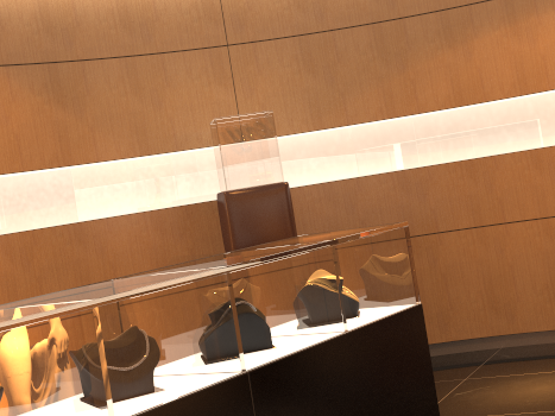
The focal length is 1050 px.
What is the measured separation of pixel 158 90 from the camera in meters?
7.95

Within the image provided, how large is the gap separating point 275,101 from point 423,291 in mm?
1845

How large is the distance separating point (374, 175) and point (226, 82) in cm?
133

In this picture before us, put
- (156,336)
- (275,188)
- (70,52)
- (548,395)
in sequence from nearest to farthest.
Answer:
(156,336)
(548,395)
(275,188)
(70,52)

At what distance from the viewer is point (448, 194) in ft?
26.0

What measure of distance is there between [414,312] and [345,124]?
3574 millimetres

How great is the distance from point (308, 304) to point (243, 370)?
46cm

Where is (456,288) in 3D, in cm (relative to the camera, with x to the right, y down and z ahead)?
(136, 61, 796)

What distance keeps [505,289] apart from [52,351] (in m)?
5.27

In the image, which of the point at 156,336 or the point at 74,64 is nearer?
the point at 156,336

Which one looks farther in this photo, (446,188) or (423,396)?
(446,188)

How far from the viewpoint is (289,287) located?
13.1 ft

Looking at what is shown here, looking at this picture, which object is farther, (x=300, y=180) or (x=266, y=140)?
(x=300, y=180)

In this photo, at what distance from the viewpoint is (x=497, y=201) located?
779cm

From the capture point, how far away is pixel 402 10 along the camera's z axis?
7935 millimetres

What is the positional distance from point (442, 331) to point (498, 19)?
239cm

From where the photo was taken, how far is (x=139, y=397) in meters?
3.34

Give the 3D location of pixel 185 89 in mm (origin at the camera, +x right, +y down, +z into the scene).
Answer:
(-682, -891, 8000)

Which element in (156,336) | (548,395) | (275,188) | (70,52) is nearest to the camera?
(156,336)

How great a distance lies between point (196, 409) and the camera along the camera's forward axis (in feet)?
11.5

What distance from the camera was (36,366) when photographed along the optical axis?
120 inches

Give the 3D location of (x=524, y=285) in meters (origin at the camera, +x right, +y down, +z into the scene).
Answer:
(1.84, 0.58, 7.75)

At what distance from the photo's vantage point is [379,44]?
800 centimetres
